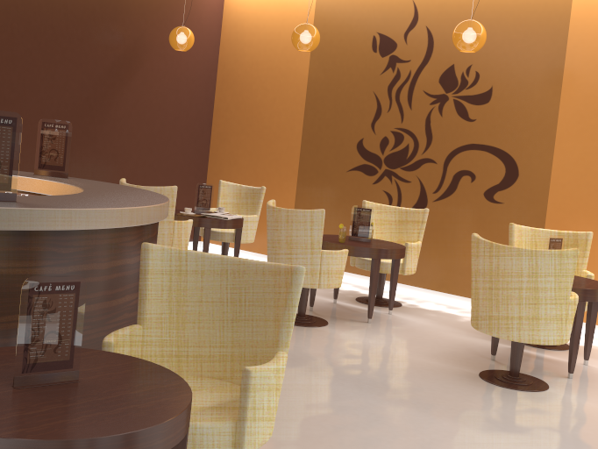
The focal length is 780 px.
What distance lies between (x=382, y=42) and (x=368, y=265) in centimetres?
274

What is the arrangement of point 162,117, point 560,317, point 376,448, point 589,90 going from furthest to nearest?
point 162,117
point 589,90
point 560,317
point 376,448

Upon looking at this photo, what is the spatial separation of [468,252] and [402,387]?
3461 mm

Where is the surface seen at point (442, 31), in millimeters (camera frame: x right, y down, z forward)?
(1567, -2115, 8484)

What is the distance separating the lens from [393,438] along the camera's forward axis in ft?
13.9

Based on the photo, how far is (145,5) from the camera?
9189 millimetres

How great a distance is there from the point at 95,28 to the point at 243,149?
255cm

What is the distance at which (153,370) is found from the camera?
2649 mm

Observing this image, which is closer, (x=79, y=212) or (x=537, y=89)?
(x=79, y=212)

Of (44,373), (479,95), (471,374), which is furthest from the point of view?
(479,95)

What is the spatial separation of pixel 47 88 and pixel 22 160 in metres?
0.82

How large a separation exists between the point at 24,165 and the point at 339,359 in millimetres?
4137

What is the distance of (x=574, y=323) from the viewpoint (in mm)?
5844

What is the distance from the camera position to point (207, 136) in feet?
34.2

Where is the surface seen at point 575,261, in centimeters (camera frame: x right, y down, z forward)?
(182, 24, 522)

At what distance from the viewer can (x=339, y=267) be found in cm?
658

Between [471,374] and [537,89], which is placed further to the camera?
[537,89]

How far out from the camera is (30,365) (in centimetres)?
235

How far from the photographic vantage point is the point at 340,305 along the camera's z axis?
771 centimetres

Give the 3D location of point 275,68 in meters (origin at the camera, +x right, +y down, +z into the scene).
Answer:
(-0.30, -1.98, 9.83)

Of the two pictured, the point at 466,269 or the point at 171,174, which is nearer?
the point at 466,269

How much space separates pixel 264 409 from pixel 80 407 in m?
0.86

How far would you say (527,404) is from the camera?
5.11m
